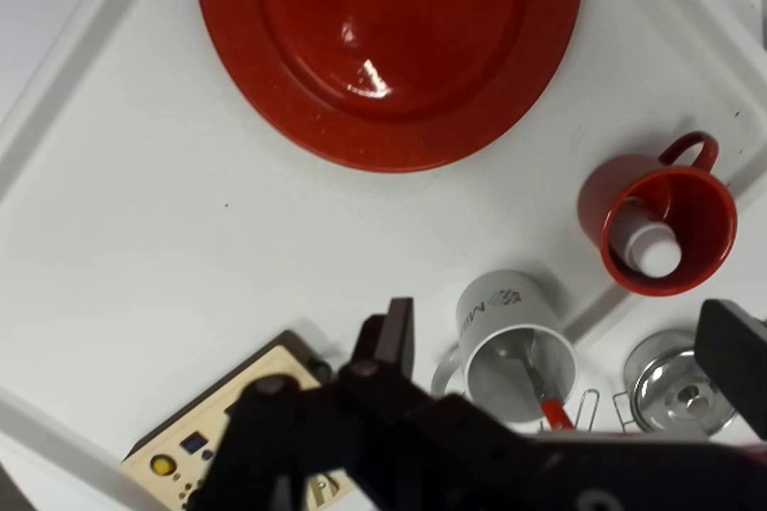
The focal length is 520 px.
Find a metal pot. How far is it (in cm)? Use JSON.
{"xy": [677, 402], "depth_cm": 44.2}
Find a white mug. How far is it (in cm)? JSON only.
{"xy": [503, 309], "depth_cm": 37.4}
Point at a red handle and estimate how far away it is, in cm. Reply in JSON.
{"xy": [696, 137], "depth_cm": 37.1}
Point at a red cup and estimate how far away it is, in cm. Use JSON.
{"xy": [686, 197], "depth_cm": 38.8}
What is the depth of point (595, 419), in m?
0.494
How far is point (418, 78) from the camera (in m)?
0.383
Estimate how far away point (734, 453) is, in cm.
9.3
